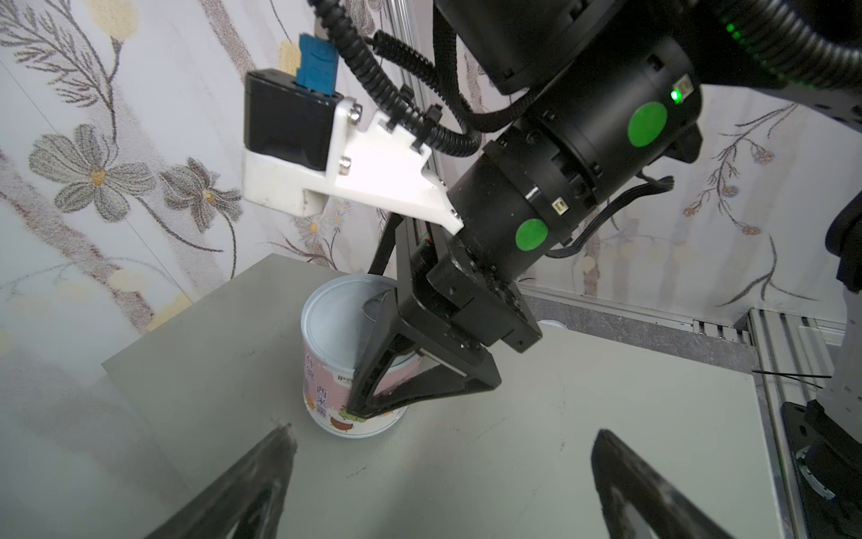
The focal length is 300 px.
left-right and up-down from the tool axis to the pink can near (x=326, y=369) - left 2.3 inches, down 1.2 inches
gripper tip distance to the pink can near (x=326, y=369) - 3.5 inches
